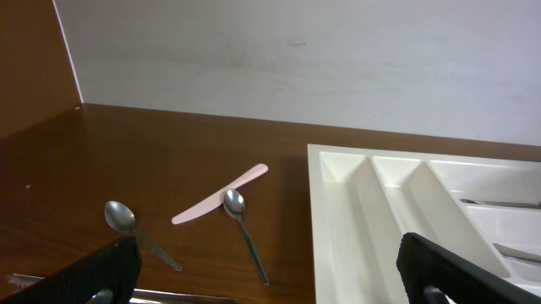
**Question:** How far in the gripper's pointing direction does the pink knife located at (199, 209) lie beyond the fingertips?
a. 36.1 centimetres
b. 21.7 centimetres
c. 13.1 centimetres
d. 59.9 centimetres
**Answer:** b

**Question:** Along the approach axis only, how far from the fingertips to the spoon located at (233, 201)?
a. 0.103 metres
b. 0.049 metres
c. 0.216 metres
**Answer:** c

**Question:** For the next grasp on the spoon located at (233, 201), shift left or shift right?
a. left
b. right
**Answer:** a

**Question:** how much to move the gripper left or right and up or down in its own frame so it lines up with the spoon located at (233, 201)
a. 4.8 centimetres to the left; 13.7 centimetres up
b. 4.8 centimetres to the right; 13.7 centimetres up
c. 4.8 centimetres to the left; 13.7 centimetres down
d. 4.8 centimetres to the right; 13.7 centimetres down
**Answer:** c

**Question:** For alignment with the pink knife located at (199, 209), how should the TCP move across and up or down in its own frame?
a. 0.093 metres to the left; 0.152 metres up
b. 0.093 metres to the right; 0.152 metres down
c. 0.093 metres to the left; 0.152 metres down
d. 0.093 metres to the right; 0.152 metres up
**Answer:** c

